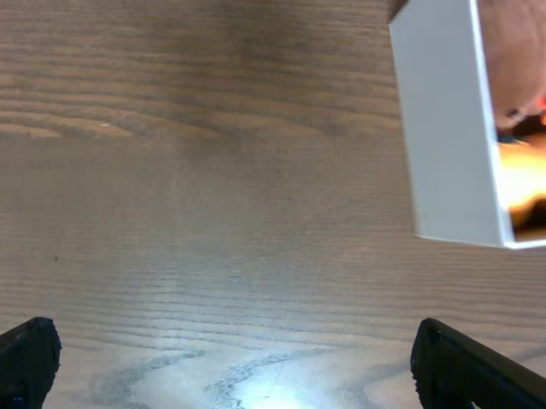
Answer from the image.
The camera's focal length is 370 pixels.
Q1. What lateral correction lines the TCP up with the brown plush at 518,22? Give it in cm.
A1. right: 18.8 cm

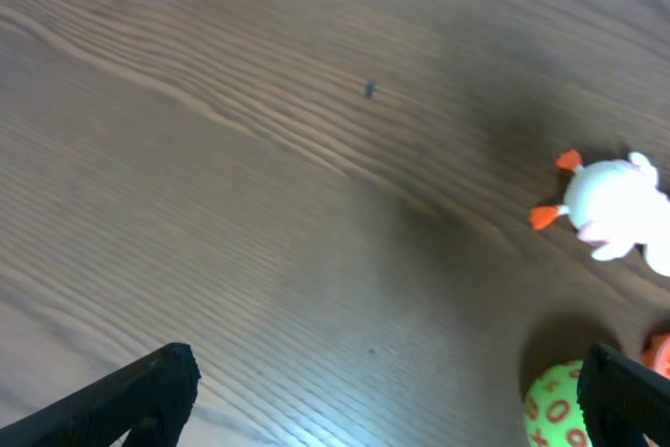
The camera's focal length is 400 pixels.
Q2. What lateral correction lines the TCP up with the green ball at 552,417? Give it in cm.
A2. right: 9.1 cm

